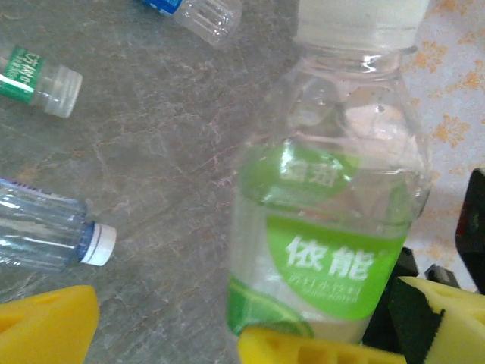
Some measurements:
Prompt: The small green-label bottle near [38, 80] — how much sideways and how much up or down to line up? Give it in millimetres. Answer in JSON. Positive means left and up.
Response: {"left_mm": 152, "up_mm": 45}

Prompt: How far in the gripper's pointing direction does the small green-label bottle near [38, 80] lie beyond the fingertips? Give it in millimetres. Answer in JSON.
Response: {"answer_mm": 159}

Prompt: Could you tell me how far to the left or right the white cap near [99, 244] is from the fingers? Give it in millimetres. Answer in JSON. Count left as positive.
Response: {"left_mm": 107}

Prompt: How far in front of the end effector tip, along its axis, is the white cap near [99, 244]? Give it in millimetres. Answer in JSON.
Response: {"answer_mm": 109}

